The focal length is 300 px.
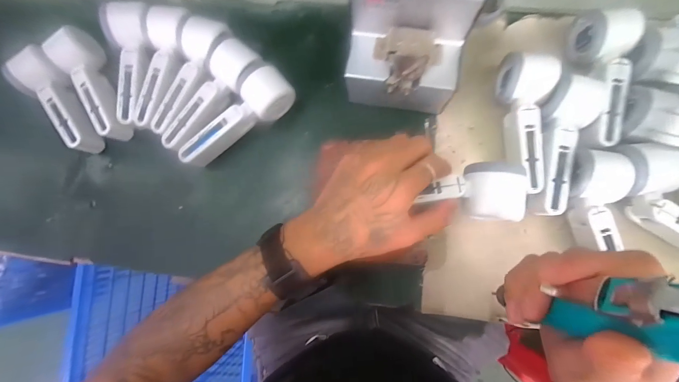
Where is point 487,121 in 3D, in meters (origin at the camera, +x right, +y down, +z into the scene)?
(0.192, -0.090, 0.385)

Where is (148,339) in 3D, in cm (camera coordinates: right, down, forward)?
(-16.5, 12.8, 25.5)

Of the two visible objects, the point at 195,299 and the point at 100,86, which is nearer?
the point at 195,299

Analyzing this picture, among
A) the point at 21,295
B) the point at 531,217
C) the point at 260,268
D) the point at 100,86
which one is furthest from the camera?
the point at 21,295

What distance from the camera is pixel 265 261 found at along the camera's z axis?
0.861 ft

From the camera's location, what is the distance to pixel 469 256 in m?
0.37

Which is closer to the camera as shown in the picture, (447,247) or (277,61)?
(447,247)

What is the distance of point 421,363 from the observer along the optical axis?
1.498 feet

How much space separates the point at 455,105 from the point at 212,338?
0.38 m

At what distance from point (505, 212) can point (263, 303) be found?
0.25 m

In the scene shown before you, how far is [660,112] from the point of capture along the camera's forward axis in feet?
1.02

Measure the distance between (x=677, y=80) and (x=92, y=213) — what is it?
72.3cm

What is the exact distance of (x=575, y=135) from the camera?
332mm

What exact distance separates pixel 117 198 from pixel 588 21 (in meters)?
0.65

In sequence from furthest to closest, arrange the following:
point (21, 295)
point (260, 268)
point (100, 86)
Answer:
point (21, 295) → point (100, 86) → point (260, 268)

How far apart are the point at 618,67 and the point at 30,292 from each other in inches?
54.60

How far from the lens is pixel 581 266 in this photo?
0.17 m

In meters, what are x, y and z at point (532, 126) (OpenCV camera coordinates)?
(0.219, -0.073, 0.337)

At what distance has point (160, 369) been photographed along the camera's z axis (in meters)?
0.25

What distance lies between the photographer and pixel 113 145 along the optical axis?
0.42 m

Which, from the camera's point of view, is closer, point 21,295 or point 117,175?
point 117,175

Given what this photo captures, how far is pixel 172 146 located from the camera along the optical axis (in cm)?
38.0

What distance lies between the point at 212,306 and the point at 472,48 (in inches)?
17.04
